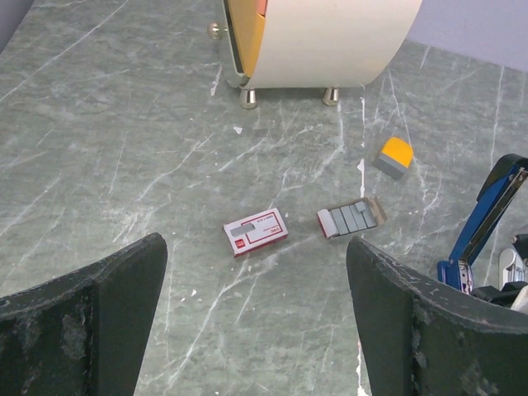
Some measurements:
Horizontally, the blue stapler is offset from the gripper to the right.
Along the tool axis, the blue stapler sits beyond the tool tip by 0.185 m.
